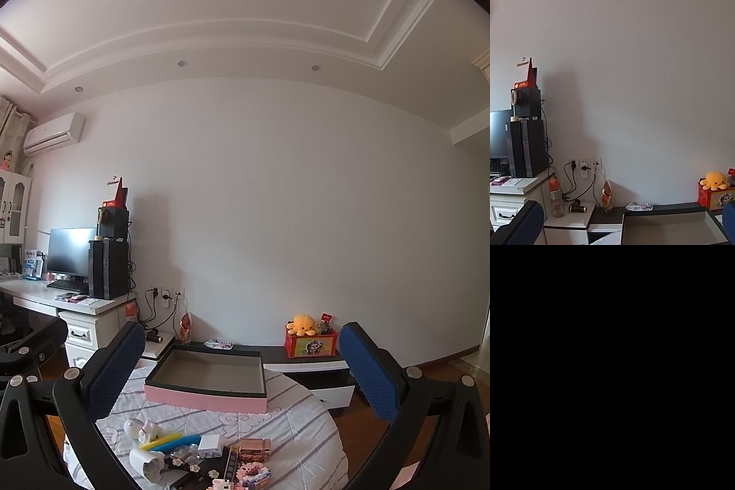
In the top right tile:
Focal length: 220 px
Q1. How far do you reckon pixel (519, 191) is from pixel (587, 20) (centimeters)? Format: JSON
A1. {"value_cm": 134}

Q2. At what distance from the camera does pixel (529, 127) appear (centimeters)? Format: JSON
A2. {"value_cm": 129}

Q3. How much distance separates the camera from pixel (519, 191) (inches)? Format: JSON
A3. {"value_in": 42}

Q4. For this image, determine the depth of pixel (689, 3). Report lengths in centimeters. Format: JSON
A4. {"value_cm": 153}

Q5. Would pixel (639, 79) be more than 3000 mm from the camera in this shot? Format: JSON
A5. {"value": false}

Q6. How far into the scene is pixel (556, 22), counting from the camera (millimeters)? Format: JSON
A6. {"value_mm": 1624}

